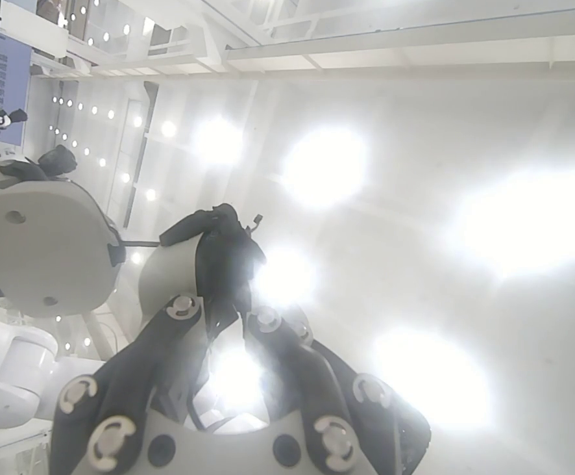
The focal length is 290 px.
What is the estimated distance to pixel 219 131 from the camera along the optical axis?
5.022 m

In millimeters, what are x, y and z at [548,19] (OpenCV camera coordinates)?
(2206, -1902, 3095)

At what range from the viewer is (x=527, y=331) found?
137.88 inches

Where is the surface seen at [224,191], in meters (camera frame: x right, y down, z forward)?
(-1.145, -0.813, 4.981)

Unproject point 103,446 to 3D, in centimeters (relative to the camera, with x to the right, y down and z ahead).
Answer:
(-3.9, 4.4, 5.3)

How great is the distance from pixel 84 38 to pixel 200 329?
7.729 metres

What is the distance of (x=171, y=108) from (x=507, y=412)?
6665 millimetres

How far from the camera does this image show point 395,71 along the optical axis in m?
3.994

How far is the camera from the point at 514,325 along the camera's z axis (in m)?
3.537

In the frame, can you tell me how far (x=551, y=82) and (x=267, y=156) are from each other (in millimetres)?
3081

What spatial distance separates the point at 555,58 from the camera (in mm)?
3265

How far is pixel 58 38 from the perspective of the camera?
435.7 centimetres

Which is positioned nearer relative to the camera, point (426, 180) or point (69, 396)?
point (69, 396)

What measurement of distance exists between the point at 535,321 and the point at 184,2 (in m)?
6.286

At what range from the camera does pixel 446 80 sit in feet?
12.045

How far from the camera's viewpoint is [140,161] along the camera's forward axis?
5.783m

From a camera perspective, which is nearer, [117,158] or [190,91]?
[190,91]

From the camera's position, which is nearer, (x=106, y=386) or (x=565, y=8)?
(x=106, y=386)

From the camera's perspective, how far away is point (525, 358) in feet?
11.532

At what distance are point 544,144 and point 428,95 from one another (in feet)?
3.911

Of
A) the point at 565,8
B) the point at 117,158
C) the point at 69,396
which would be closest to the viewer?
the point at 69,396

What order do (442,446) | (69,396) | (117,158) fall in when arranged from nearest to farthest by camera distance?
(69,396)
(442,446)
(117,158)

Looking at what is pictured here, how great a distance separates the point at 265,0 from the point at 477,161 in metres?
3.897
